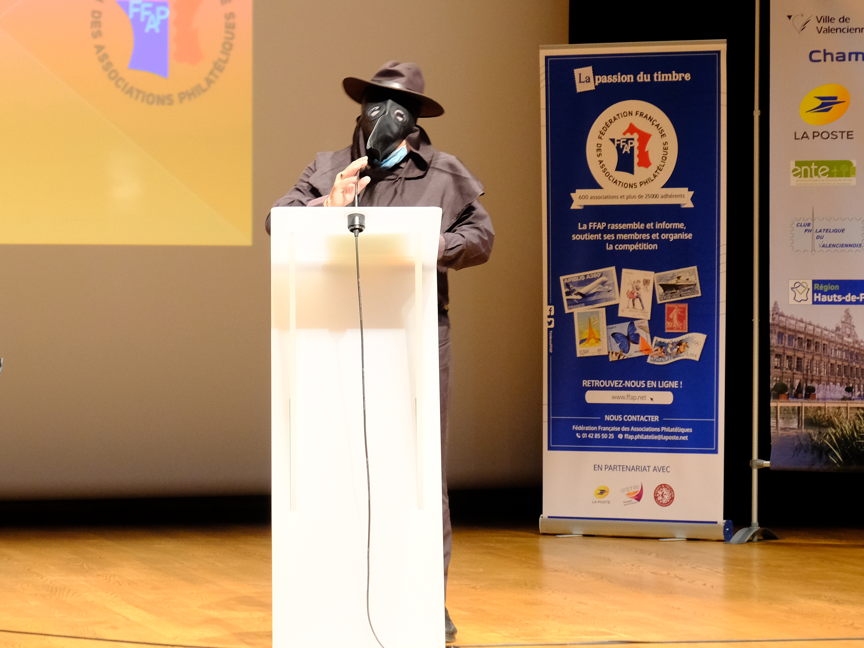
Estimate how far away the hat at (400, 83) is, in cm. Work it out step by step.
Opposite edges: (342, 85), (443, 108)
Actual span ≈ 30.1 cm
Span in pixels = √((443 - 342)² + (108 - 85)²) = 104 px
Focal length ≈ 3630 px
Depth = focal length × actual span / span in pixels = 3630 × 30.1 / 104 = 1050.6 cm
